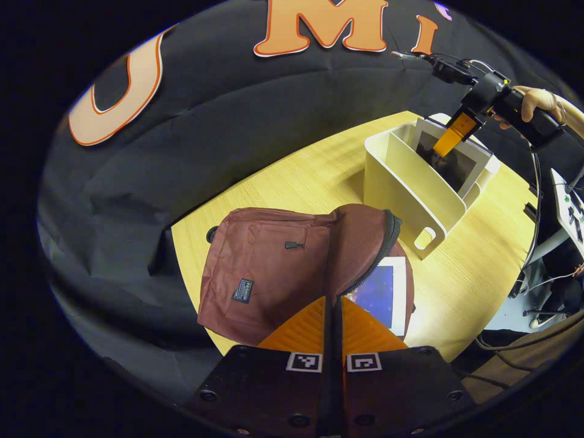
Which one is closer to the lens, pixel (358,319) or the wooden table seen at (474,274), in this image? pixel (358,319)
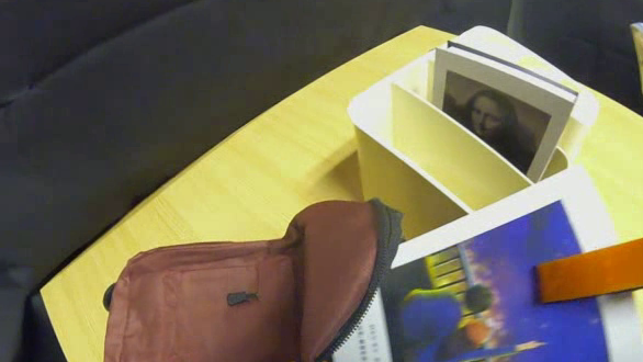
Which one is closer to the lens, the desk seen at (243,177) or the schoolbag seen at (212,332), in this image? the schoolbag
